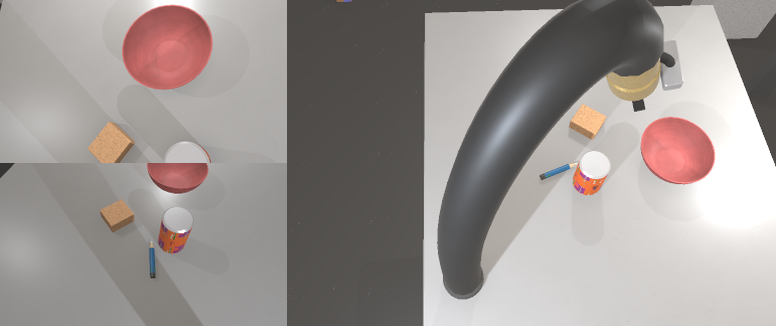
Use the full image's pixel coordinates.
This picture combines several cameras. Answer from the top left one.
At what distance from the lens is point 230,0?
549 mm

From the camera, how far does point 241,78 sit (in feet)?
1.62

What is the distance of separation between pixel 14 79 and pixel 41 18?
193 millimetres

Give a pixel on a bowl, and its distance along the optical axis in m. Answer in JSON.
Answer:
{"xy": [167, 47], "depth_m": 0.556}

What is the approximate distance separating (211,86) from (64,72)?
0.37 meters

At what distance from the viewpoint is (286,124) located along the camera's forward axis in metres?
0.45

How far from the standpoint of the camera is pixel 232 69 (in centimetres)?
50.4

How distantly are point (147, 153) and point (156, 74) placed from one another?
0.17m

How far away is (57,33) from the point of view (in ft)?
2.18

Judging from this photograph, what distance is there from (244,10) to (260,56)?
11.4 cm

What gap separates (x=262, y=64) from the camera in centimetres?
49.0

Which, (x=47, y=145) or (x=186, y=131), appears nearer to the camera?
(x=186, y=131)

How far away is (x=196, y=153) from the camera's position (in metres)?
0.37

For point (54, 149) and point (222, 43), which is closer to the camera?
point (222, 43)

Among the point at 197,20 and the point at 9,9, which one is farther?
the point at 9,9

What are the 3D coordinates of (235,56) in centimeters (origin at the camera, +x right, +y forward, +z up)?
(19.8, 51.0, 5.4)

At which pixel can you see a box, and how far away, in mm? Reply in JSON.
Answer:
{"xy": [111, 144], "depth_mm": 498}

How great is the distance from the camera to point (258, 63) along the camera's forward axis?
49.3 centimetres

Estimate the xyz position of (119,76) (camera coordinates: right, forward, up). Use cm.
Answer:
(-5.9, 57.4, 1.1)
